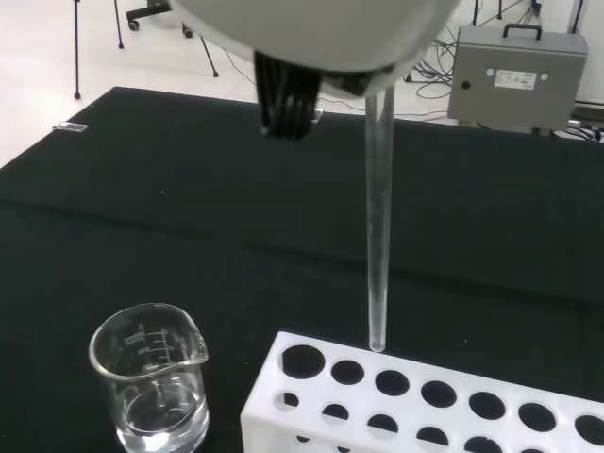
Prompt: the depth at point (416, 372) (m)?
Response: I'd say 0.379 m.

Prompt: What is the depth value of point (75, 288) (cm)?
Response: 56.4 cm from the camera.

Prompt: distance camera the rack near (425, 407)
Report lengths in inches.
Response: About 14.0 in from the camera.

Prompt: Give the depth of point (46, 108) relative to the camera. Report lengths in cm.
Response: Depth: 247.7 cm.

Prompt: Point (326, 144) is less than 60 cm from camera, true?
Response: no

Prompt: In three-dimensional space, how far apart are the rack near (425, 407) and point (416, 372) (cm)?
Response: About 2.8 cm apart.

